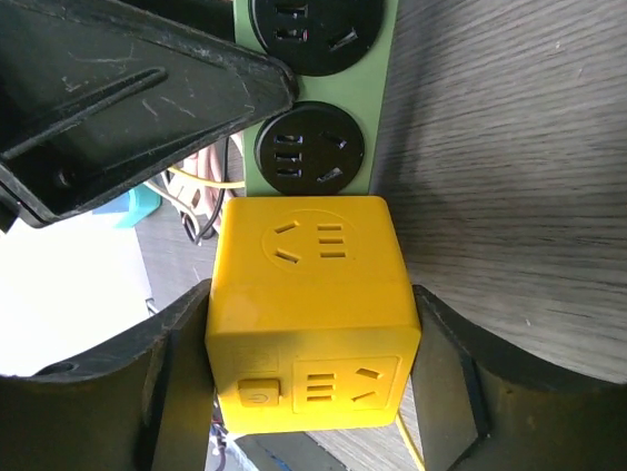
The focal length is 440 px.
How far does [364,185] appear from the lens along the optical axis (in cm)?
15.8

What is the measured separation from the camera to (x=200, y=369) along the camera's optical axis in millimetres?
111

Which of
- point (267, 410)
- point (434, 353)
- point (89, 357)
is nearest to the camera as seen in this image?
point (89, 357)

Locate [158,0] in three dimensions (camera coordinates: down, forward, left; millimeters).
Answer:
(-73, 136, 48)

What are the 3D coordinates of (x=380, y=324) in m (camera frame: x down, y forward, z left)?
(0.023, 0.113, -0.018)

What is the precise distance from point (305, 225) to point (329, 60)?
50 mm

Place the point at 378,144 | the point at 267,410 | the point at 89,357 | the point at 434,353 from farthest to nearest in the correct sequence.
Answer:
the point at 378,144 > the point at 267,410 > the point at 434,353 > the point at 89,357

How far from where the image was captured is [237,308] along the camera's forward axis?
11.6 cm

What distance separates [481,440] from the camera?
0.245 feet

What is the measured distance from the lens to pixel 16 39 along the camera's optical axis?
0.111 m

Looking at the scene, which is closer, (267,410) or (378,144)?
(267,410)

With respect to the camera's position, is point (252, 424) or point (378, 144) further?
point (378, 144)

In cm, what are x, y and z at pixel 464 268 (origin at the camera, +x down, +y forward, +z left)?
(1.2, 15.8, -5.6)

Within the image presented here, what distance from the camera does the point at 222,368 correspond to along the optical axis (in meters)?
0.117

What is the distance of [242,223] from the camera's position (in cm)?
14.2

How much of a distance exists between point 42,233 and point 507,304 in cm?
78.1

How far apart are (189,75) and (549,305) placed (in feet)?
0.417

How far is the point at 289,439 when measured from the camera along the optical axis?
14.05 inches

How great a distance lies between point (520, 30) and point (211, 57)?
0.284 feet

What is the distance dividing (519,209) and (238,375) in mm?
98

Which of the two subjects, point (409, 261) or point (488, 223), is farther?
point (409, 261)

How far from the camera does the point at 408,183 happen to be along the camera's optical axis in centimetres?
17.3
